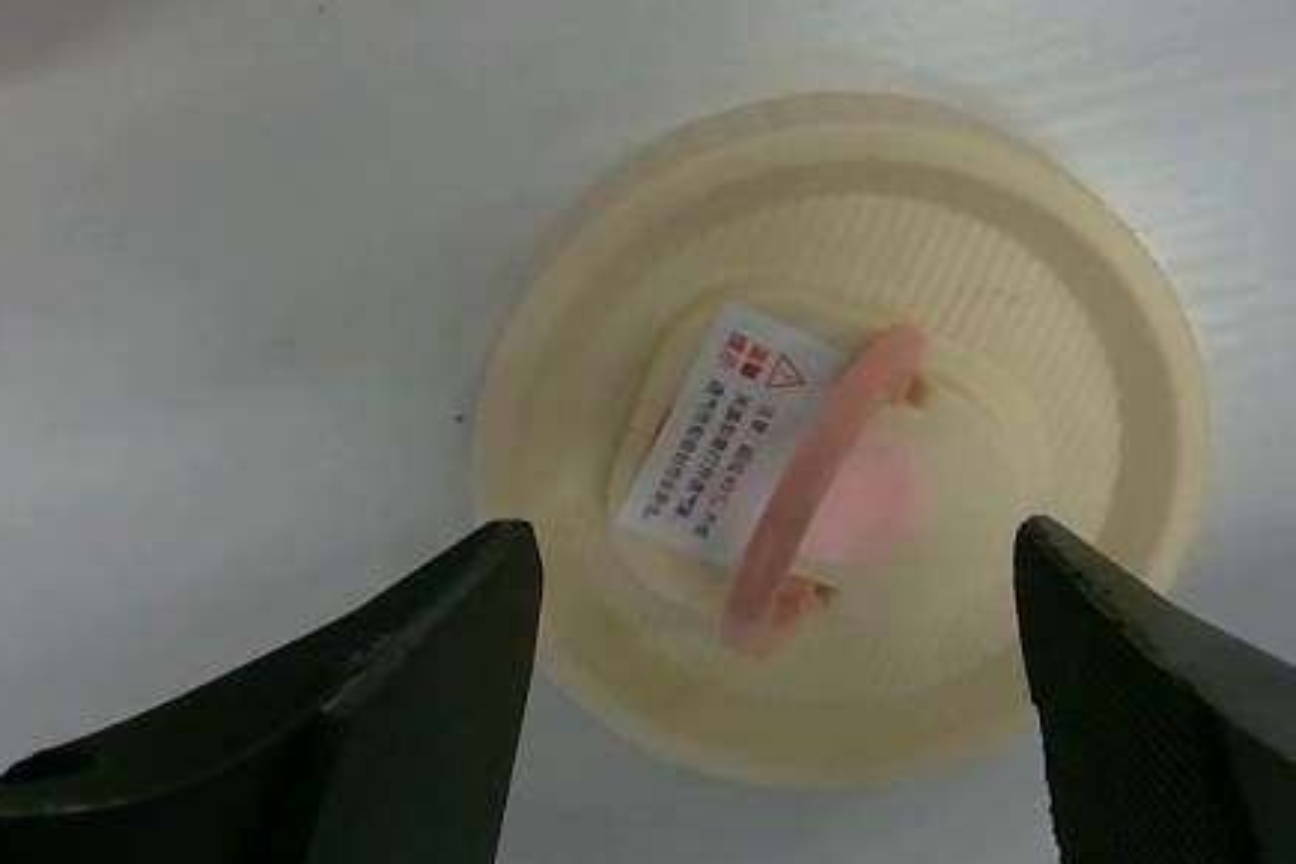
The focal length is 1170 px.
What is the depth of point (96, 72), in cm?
16.8
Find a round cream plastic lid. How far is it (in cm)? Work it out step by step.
Location: (1029, 382)
Edge pixels: (581, 701), (1076, 185)
Apparent size = sqrt((1076 - 581)**2 + (701 - 185)**2) = 715 px
Actual size ~ 11.6 cm
Distance = focal length * actual size / apparent size = 1170 * 11.6 / 715 = 19.0 cm
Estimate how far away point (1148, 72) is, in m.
0.18
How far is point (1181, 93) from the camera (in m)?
0.18
